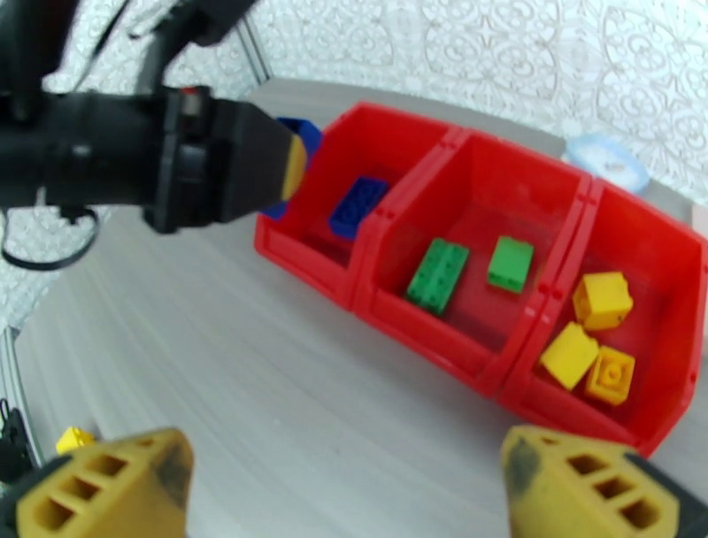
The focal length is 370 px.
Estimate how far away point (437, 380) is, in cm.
25.7
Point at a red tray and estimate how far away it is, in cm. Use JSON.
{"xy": [625, 236], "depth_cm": 23.4}
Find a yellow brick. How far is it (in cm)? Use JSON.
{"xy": [569, 357], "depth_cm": 20.5}
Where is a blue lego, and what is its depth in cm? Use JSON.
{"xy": [367, 191], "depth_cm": 35.0}
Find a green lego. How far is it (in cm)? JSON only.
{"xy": [431, 288], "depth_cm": 27.6}
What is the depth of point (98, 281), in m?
0.414
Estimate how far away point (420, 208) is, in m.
0.267
